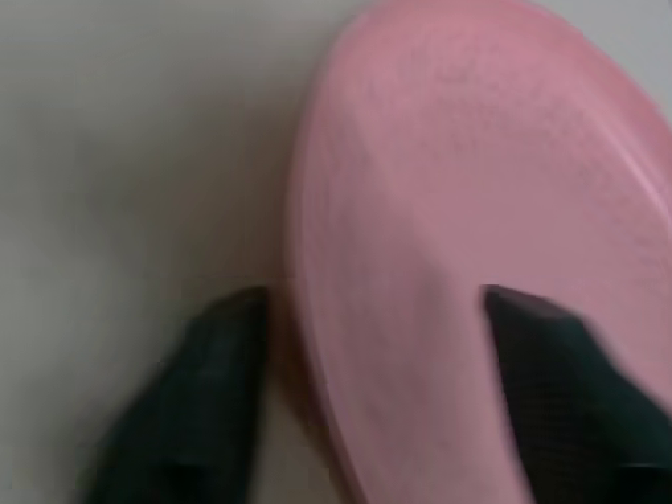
How much distance separates the camera from the spot at (x=449, y=252)?

141 millimeters.

Given 40 millimeters, is the spot at (x=130, y=266) nearer the camera than that? Write 1 for yes and 0 for no.

0

Can you tell how far the spot at (x=441, y=68) is from the camera?

166 millimeters.

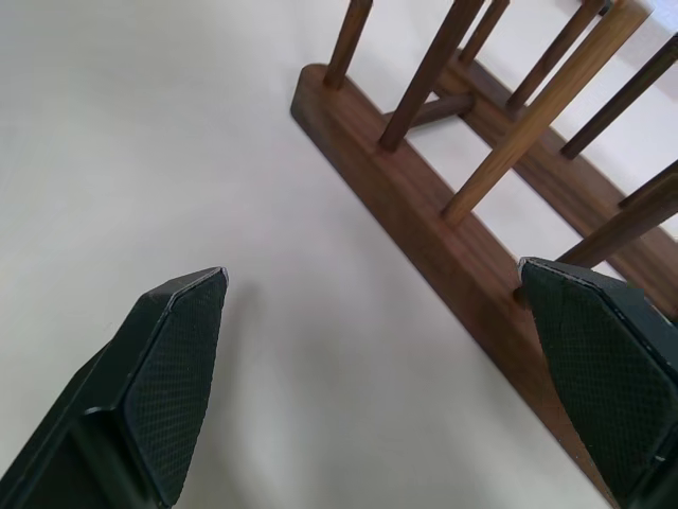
How much distance separates the camera from the wooden dish rack near (x=456, y=244)?

141 millimeters.

Given 300 millimeters, is the spot at (x=600, y=250) nearer the camera than that? Write 1 for yes and 0 for no.

1

Can you tell how far the spot at (x=286, y=470) is from the camera?

102 millimeters.

